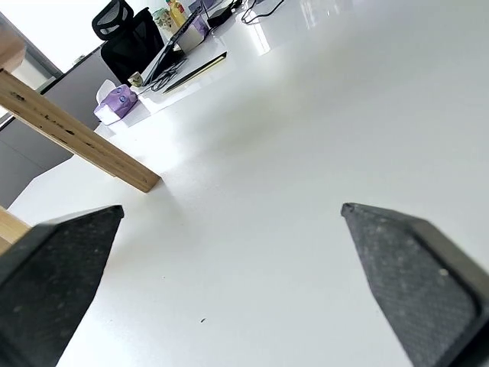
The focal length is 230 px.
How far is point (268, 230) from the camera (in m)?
0.203
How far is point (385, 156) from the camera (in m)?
0.190
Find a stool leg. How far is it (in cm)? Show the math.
Location: (76, 145)
Opposite edges: (65, 148), (82, 123)
Size in pixels = √((82 − 65)² + (148 − 123)²) = 30 px
Physical size ≈ 3.5 cm
Distance = focal length × physical size / size in pixels = 230 × 3.5 / 30 = 26.8 cm
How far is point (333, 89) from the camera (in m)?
0.280
